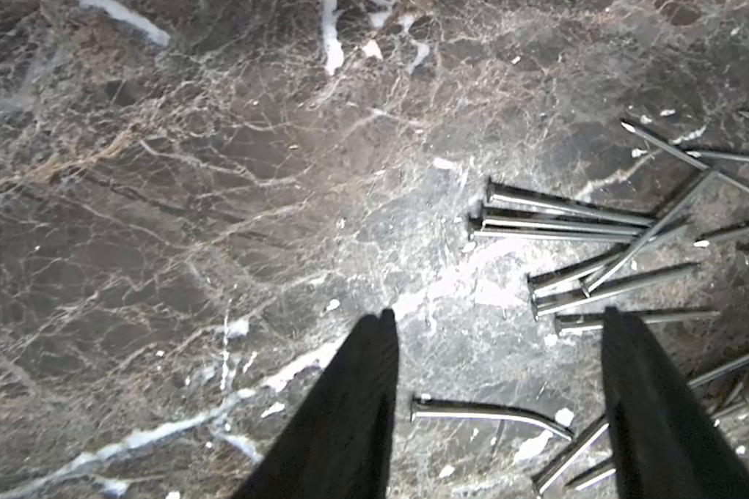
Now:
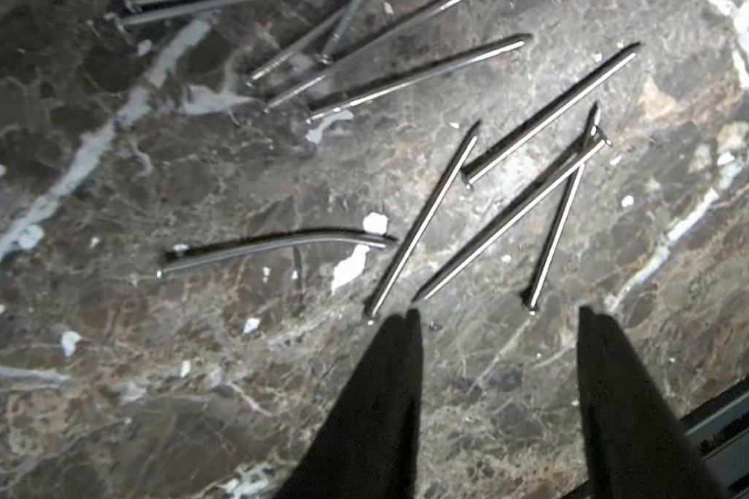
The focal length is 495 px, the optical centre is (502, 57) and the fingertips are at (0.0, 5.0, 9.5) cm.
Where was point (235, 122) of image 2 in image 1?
[504, 315]
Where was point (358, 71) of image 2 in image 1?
[598, 303]
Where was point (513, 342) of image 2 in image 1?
out of view
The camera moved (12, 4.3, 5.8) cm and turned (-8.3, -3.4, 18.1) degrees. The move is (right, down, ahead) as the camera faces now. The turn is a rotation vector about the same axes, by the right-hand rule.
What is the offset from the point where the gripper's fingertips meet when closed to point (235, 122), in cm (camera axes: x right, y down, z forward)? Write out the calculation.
Same point in image 1: (504, 315)
Lens distortion: small
Without the rotation = (504, 315) rotated by (8.3, 3.4, -18.1) degrees = (597, 215)
Shift in x = 597 − 235 = 362 px
Pixels from centre = 597 − 502 = 95 px
Depth = (focal length × move right − pixels from centre × move ahead) ÷ shift = (495 × 12 − 95 × 5.8) ÷ 362 = (5940 − 551) ÷ 362 = 5389 ÷ 362 = 14.9 cm
Right of the camera ≈ -8.0 cm
Down from the camera ≈ 1.8 cm
Offset = (right, down, depth) − fingertips = (-8.0, 1.8, 14.9) − (0.0, 5.0, 9.5) = (-8.0, -3.2, 5.4) cm
If I closed now, would that point be between the fingertips? no
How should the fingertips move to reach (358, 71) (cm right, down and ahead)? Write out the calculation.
Same point in image 1: (598, 303)
Lens distortion: small
Without the rotation = (598, 303) rotated by (8.3, 3.4, -18.1) degrees = (681, 180)
Shift in x = 681 − 358 = 323 px
Pixels from centre = 681 − 502 = 179 px
Depth = (focal length × move right − pixels from centre × move ahead) ÷ shift = (495 × 12 − 179 × 5.8) ÷ 323 = (5940 − 1038.2) ÷ 323 = 4901.8 ÷ 323 = 15.2 cm
Right of the camera = (x − centre x) × depth ÷ focal length = (358 − 502) × 15.2 ÷ 495 = -4.4 cm
Down from the camera = (y − centre y) × depth ÷ focal length = (71 − 57) × 15.2 ÷ 495 = 0.4 cm
Offset = (right, down, depth) − fingertips = (-4.4, 0.4, 15.2) − (0.0, 5.0, 9.5) = (-4.4, -4.6, 5.7) cm
If I closed now, would that point be between the fingertips? no
